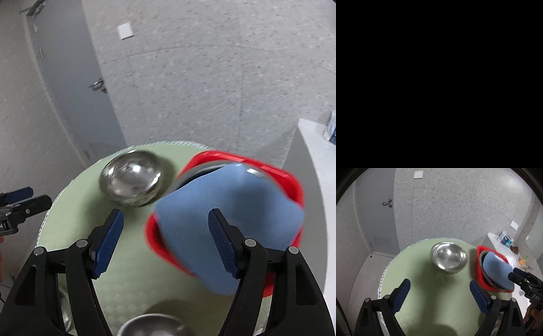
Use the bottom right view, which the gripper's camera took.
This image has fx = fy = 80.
the round desk at column 416, row 297 range from camera (inches):
9.9
the spot at column 451, row 308 depth value (inches):
9.6
straight-line distance the round desk at column 416, row 297 to the spot at column 399, row 241 (inches):
42.3
